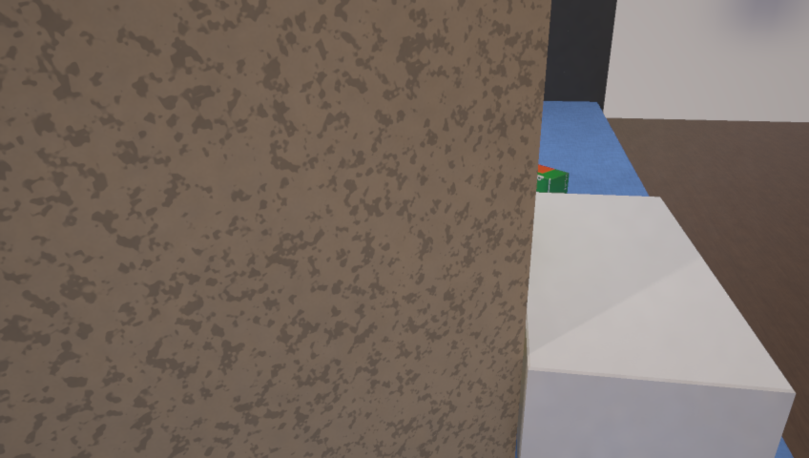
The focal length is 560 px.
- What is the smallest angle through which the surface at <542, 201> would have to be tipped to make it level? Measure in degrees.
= 0
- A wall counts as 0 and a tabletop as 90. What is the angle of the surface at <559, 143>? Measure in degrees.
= 90
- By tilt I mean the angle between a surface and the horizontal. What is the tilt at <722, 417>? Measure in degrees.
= 90
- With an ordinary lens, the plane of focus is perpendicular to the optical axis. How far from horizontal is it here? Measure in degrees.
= 66
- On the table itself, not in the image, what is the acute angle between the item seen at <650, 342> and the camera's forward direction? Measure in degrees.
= 10
